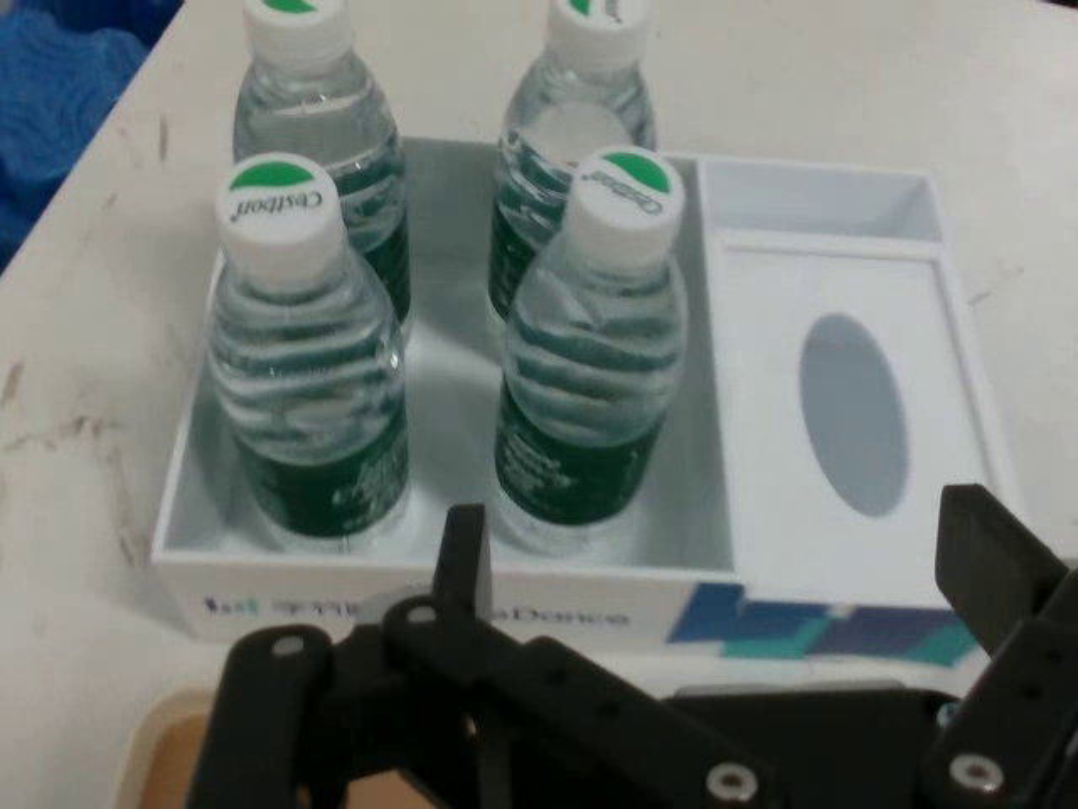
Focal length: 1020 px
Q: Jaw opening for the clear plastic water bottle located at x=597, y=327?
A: 5.8 centimetres
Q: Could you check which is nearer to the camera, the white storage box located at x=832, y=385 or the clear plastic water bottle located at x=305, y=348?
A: the clear plastic water bottle
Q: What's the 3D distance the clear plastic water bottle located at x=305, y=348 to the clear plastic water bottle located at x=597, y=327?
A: 8.6 centimetres
